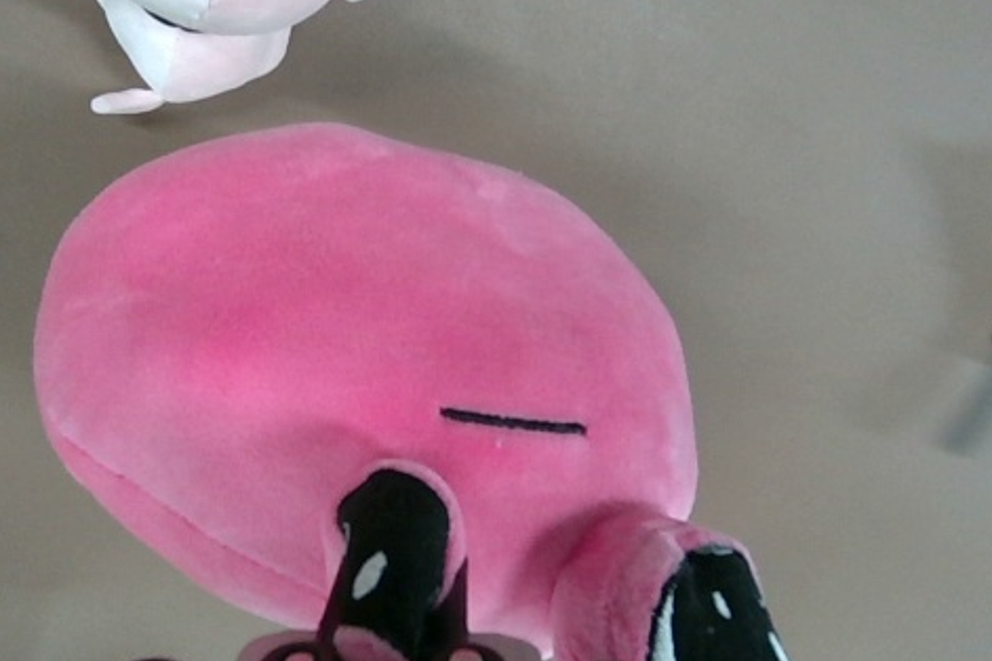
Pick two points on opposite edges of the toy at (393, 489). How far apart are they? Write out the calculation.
Actual span ≈ 12.4 cm
Opposite edges: (180, 567), (685, 384)
Span in pixels = √((685 - 180)² + (567 - 384)²) = 537 px
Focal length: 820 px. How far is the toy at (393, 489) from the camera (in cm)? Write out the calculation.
Distance = focal length · actual span / span in pixels = 820 · 12.4 / 537 = 18.9 cm
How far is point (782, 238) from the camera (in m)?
0.59
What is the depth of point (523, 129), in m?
0.50
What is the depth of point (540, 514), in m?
0.17
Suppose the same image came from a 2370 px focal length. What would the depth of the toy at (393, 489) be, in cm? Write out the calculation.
Distance = focal length · actual span / span in pixels = 2370 · 12.4 / 537 = 54.7 cm
